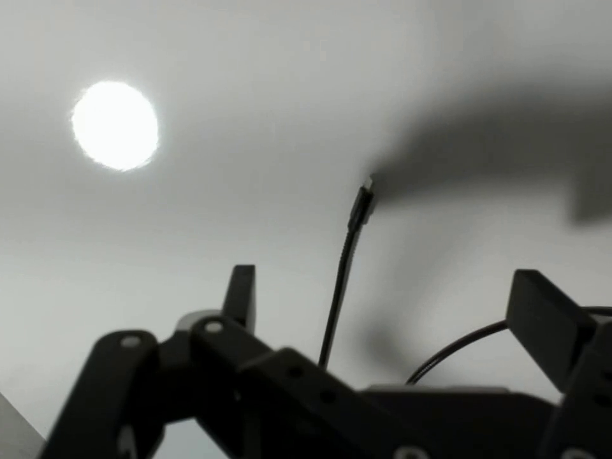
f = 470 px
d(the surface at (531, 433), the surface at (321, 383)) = 1.5 in.
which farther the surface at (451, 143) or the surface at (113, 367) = The surface at (451, 143).
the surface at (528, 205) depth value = 8.1 in.
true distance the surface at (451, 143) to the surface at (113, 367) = 6.2 in.
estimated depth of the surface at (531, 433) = 3.3 in.
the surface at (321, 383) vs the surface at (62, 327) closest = The surface at (321, 383).
